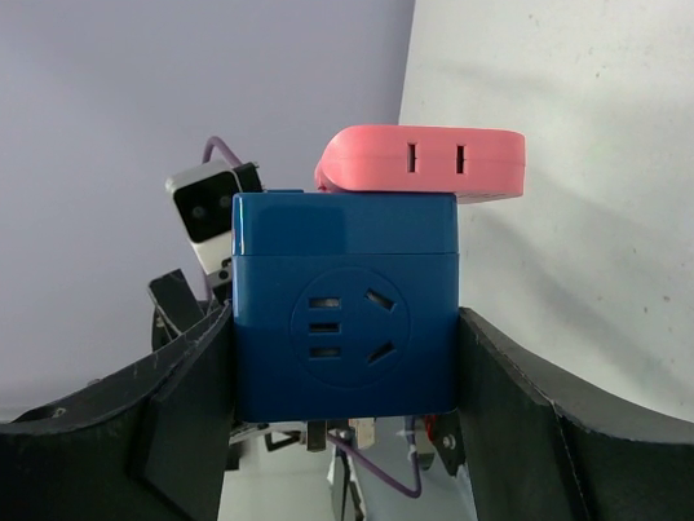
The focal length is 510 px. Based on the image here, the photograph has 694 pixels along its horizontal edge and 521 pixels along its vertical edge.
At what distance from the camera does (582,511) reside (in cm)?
6.5

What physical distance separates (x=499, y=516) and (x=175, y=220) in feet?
2.228

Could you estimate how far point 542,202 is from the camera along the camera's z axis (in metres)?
0.370

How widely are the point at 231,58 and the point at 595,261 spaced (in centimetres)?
51.5

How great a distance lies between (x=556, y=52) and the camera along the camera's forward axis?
35.4 cm

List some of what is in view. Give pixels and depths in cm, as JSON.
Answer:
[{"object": "dark blue cube socket", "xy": [343, 276], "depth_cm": 12.7}]

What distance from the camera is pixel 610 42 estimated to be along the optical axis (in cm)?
30.1

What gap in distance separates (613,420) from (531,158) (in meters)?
0.345

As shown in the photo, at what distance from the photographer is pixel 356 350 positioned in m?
0.129

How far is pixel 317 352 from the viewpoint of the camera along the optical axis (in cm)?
12.8

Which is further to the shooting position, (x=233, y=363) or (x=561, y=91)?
(x=561, y=91)

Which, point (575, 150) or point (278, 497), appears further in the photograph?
point (278, 497)

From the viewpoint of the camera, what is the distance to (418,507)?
0.602 meters

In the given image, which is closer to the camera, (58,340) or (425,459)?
(425,459)

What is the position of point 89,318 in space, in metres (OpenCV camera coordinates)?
(-0.380, 0.086, 0.751)

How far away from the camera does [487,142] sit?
0.416 ft

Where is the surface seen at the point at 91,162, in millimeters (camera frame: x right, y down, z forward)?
(-334, -128, 661)

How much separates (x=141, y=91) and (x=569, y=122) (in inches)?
20.51
